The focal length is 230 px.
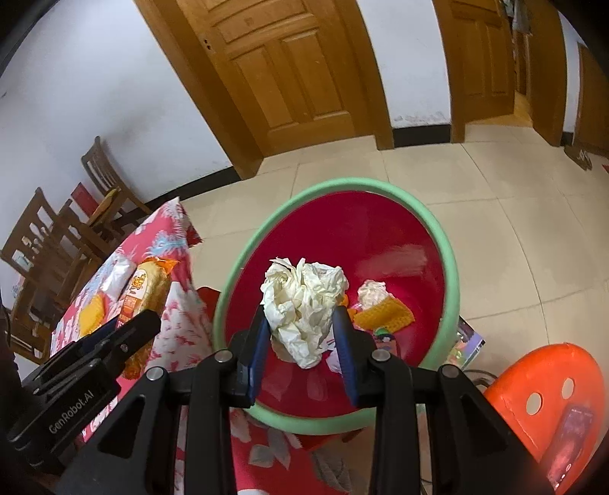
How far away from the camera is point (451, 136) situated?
0.990 metres

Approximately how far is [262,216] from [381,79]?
930mm

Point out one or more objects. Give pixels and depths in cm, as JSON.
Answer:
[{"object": "crumpled paper wad", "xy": [305, 301], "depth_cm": 11.3}]

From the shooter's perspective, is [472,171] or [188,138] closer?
[472,171]

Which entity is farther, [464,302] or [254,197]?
[254,197]

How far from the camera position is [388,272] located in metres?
0.359

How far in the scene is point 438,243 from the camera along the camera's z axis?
160 mm

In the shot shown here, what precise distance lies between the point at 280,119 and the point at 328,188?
1318 millimetres

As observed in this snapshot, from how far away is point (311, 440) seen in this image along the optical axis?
19.9 centimetres

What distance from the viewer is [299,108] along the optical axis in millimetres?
1236

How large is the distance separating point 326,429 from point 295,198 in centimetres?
23.9

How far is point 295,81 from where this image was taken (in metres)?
1.089

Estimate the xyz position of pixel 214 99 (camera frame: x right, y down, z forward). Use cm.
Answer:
(-51.1, -88.5, 107.6)

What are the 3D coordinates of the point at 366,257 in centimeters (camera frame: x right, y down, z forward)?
(9.4, 0.8, 34.0)

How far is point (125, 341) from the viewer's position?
10.1 cm

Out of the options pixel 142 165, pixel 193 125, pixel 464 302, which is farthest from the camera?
pixel 142 165

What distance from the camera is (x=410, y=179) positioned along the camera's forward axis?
3.202 feet

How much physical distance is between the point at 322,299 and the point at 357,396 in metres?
0.058
